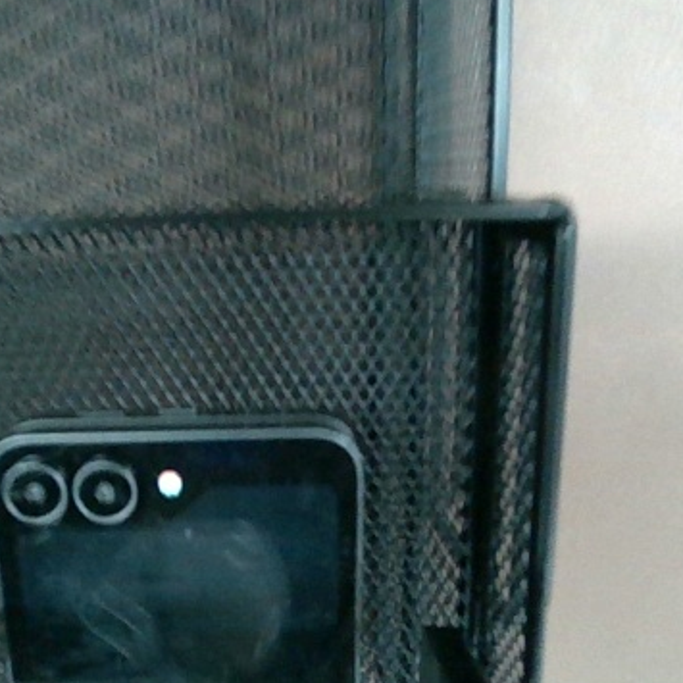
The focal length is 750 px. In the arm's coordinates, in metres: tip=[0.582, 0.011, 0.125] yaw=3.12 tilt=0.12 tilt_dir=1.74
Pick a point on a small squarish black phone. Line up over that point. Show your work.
Small squarish black phone: at (176, 610)
Spot straight below the gripper: (207, 643)
Error right in the image ~ -0.005 m
Error up in the image ~ 0.017 m
Image right, in the arm's axes = (cos(yaw), sin(yaw)) = (cos(3.12), sin(3.12)) = (-1.000, 0.022)
Image up, in the arm's axes = (-sin(yaw), cos(yaw)) = (-0.022, -1.000)
Move = error right * image right + error up * image up = -0.005 * (-1.000, 0.022) + 0.017 * (-0.022, -1.000) = (0.005, -0.017) m
Target = tip + move = (0.582, 0.011) + (0.005, -0.017) = (0.587, -0.006) m
Length of the move = sqrt(0.005**2 + (-0.017)**2) = 0.018 m
Lined up already (within 0.02 m)? 0.018 < 0.02, so yes
